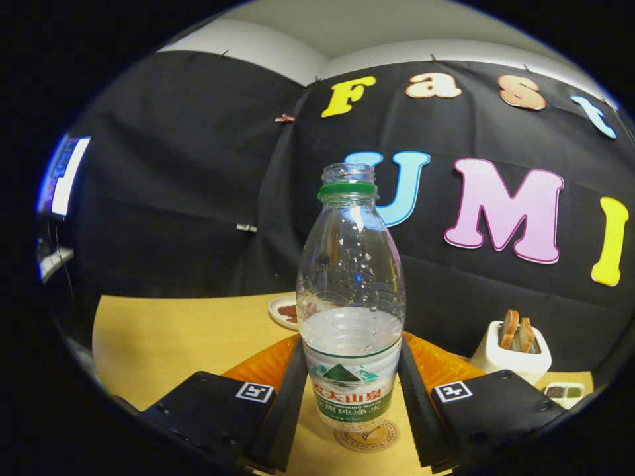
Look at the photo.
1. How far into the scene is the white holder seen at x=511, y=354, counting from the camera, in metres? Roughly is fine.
approximately 0.15 metres
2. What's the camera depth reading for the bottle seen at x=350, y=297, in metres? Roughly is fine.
approximately 0.10 metres
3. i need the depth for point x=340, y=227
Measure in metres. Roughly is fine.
approximately 0.10 metres
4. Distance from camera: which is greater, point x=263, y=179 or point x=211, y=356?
point x=263, y=179
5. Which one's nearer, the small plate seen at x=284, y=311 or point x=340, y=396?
point x=340, y=396
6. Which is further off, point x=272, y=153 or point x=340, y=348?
point x=272, y=153
